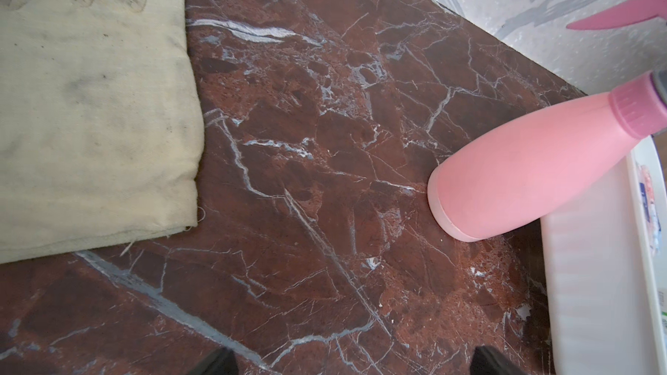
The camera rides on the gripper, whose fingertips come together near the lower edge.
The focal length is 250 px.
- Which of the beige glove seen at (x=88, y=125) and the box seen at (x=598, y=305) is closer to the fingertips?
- the box
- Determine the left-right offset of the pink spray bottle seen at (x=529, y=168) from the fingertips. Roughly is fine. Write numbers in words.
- right eleven centimetres
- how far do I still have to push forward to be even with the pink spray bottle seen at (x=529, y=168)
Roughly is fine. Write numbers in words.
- nine centimetres
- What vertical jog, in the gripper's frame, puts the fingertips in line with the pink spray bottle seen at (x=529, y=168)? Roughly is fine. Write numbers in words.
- up four centimetres
